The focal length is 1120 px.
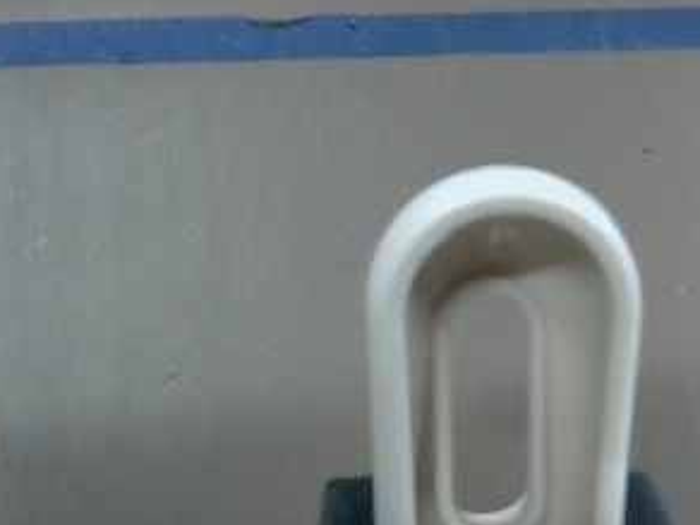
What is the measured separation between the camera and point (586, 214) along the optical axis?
0.141 metres

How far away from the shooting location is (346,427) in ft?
0.786

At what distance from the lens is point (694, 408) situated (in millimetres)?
243

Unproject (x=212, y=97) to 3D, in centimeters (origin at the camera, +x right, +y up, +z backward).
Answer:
(-3.0, 3.6, -24.8)

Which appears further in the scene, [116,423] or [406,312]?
[116,423]

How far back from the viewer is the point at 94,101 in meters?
0.247

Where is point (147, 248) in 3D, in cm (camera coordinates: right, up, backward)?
(-4.3, 0.3, -24.4)

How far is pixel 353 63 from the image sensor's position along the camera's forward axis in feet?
0.821

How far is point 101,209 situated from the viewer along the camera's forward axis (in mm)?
244

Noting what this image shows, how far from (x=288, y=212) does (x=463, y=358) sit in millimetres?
50

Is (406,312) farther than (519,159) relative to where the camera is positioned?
No

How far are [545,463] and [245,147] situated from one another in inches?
4.67

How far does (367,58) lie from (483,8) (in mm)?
29

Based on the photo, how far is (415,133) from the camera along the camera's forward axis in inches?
9.79

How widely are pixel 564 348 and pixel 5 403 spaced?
136 millimetres

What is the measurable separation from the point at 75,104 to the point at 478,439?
0.372ft

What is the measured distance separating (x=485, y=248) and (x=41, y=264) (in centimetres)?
13.0

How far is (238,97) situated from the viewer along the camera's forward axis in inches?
9.78

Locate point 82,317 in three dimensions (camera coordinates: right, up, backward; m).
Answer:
(-0.056, -0.012, -0.241)

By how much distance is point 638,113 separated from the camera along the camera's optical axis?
0.251 m

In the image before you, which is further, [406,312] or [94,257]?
[94,257]
